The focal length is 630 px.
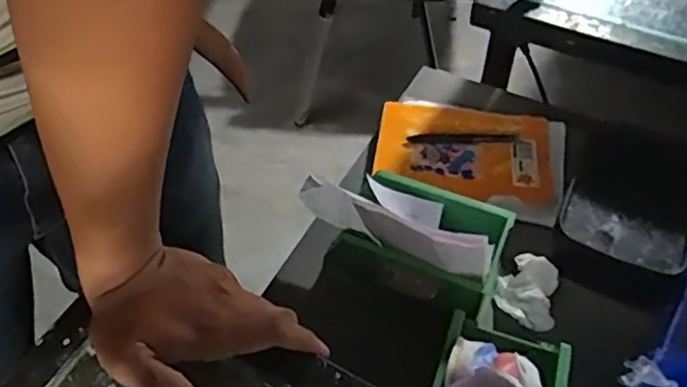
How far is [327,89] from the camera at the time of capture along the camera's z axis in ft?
5.695

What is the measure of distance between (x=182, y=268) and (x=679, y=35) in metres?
0.559

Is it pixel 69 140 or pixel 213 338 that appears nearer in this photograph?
pixel 69 140

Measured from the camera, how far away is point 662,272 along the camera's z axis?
0.612 m

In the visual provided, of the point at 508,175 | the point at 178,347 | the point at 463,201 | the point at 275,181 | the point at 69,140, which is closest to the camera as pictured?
the point at 69,140

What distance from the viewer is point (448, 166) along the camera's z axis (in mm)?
759

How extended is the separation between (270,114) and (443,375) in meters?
1.140

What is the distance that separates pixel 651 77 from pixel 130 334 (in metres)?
0.569

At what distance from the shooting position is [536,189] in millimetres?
736

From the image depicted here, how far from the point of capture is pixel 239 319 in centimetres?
42.9

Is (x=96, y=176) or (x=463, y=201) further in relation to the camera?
(x=463, y=201)

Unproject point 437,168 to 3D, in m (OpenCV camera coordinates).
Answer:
(0.110, -0.031, 0.757)

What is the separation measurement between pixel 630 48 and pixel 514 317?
0.986ft

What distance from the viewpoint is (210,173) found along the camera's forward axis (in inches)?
26.06

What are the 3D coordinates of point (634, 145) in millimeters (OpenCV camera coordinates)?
(330, -56, 736)

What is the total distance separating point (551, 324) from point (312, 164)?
933 mm

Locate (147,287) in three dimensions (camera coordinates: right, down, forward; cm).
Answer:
(-13.5, 6.4, 43.3)

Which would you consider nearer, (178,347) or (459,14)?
(178,347)

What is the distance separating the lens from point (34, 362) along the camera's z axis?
0.437 m

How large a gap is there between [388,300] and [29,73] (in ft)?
1.499

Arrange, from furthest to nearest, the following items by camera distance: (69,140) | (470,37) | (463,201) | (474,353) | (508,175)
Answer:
(470,37) > (508,175) > (463,201) > (474,353) > (69,140)

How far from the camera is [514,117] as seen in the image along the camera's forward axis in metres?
0.810

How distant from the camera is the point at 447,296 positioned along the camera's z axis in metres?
0.625
